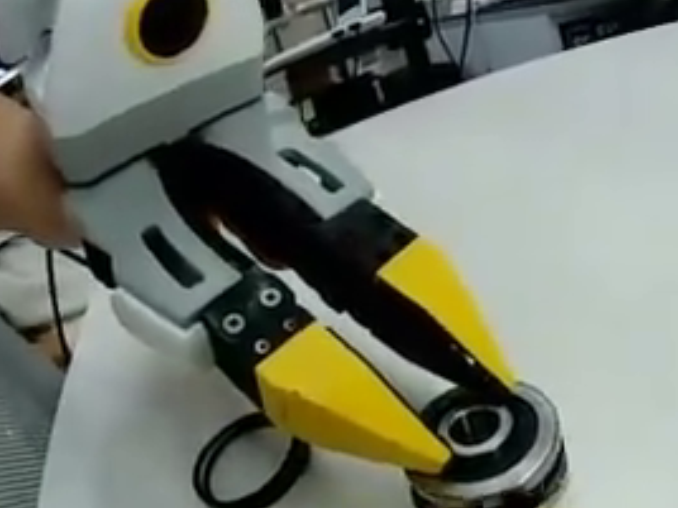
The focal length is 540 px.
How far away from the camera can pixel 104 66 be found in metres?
0.130

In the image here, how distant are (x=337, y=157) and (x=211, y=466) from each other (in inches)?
4.58

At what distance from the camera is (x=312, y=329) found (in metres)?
0.127

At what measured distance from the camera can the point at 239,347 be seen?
4.89 inches

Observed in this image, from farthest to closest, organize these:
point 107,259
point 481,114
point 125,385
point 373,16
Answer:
point 373,16, point 481,114, point 125,385, point 107,259

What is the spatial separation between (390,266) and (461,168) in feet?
0.784

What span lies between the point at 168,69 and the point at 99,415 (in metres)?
0.183

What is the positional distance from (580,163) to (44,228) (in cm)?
28.8

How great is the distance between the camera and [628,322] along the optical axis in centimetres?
16.0

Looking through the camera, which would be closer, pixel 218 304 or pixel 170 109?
pixel 218 304

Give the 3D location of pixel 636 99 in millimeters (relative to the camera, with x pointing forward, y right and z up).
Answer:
(378, 237, 131)

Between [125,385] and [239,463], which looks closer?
[239,463]

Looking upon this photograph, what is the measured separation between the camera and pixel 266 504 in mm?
154

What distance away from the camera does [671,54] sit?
1.599 ft

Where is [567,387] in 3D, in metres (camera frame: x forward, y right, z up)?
(0.147, 0.068, -0.041)

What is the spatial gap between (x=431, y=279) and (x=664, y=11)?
6.583 feet

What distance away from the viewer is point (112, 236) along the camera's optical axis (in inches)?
5.64

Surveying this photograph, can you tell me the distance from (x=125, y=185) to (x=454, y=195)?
21.4 cm

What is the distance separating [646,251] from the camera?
191 mm

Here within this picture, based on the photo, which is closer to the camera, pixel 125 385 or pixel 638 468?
pixel 638 468

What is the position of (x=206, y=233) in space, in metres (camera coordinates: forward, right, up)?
(0.151, -0.039, 0.006)

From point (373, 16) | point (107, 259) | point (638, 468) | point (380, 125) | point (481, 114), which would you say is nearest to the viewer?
point (638, 468)

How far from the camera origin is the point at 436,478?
0.118 m
